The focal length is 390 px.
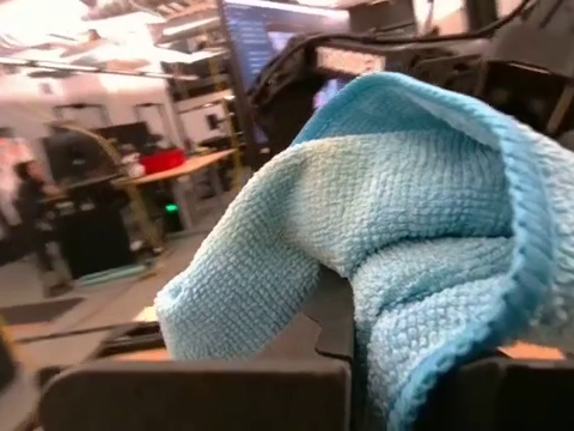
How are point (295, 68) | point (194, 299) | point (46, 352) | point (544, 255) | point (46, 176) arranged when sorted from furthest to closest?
point (46, 176)
point (46, 352)
point (295, 68)
point (194, 299)
point (544, 255)

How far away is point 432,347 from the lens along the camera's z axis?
59 millimetres

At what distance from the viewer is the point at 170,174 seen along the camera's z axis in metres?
4.591

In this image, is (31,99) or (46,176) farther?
(31,99)

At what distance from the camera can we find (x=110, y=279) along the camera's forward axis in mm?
4180

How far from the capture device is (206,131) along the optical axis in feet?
18.212

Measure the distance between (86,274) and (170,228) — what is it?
119.4 cm

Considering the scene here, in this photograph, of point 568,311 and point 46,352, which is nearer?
point 568,311

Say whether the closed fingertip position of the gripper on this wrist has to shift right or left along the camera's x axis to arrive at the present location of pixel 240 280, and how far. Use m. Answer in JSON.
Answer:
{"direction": "left", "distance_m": 0.031}

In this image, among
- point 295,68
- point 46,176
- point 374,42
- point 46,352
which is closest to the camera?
point 374,42

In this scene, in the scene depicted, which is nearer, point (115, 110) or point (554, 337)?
point (554, 337)

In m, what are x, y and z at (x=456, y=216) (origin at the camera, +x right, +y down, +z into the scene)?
(0.034, 0.000, 0.076)

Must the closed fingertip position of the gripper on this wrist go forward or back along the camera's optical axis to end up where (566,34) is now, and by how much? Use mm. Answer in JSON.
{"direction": "forward", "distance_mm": 102}

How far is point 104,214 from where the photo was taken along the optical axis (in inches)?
168.71

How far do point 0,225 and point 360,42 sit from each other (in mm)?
5814

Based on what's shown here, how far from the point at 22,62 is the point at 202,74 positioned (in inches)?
82.51

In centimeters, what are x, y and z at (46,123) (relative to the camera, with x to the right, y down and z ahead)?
(-295.9, -112.8, 503.4)

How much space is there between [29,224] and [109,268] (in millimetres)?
897

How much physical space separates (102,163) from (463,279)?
194.52 inches

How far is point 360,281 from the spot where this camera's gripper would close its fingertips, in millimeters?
29

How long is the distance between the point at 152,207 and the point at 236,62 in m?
4.286

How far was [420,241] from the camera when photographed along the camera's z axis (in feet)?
0.258

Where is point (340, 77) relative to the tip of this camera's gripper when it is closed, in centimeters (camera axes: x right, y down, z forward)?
(3.5, -16.0, 28.2)

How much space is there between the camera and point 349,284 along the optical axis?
3.37 inches

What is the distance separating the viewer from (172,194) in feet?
16.932

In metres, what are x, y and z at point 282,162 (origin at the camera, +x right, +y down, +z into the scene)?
(-0.001, -0.013, 0.093)

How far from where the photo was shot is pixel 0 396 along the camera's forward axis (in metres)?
2.454
